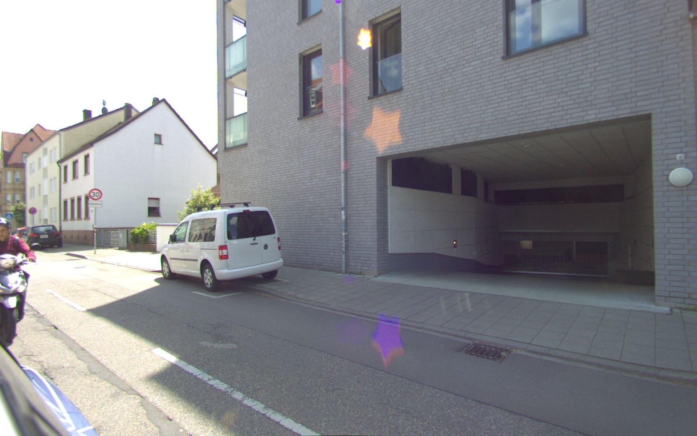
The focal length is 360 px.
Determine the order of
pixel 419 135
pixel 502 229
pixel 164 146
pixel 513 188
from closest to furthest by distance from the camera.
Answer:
1. pixel 419 135
2. pixel 513 188
3. pixel 502 229
4. pixel 164 146

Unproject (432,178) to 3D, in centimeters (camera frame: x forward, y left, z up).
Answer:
(1166, -288, 121)

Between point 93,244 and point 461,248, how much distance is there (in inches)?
979

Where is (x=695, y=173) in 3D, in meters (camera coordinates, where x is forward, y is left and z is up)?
(5.38, -5.24, 0.63)

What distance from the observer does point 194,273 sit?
861cm

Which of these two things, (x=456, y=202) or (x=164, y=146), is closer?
(x=456, y=202)

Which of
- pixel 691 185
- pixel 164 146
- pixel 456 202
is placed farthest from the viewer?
pixel 164 146

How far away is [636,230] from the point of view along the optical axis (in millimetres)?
14937

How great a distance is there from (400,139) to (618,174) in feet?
45.1

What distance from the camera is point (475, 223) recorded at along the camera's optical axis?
14157 millimetres

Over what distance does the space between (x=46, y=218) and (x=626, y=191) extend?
155 feet

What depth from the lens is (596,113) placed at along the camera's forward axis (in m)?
6.22

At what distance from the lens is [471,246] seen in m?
13.8

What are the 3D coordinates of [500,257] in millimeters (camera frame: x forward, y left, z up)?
(20958, -9075, -2259)

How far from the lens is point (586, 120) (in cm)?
631

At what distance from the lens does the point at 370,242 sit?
9.33m

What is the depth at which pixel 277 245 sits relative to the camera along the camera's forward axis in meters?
8.62

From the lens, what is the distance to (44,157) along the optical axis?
123ft

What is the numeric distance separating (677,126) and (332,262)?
24.9ft

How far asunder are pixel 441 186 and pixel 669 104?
685cm

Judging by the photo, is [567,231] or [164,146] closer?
[567,231]

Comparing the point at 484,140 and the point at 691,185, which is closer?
the point at 691,185

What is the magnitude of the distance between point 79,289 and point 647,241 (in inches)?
697
